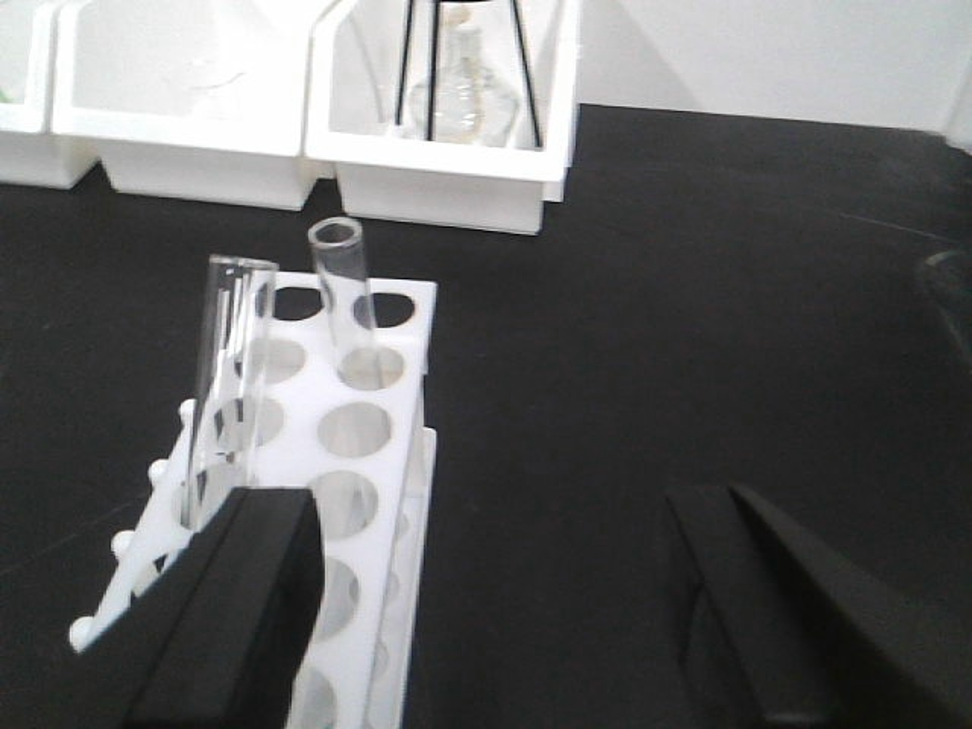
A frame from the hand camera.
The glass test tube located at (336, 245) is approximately 0.014 metres in width.
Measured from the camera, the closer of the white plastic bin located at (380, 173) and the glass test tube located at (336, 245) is the glass test tube.
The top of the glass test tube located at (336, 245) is 0.156 metres above the table.
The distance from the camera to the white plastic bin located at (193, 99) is 0.577 metres.
